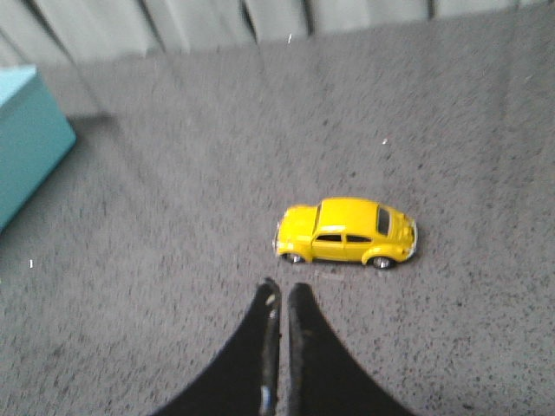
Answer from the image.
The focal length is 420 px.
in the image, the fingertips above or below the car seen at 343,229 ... below
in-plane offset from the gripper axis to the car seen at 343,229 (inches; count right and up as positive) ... 1.9, -2.4
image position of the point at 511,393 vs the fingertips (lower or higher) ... lower
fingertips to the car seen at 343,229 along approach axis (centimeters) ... 18.7
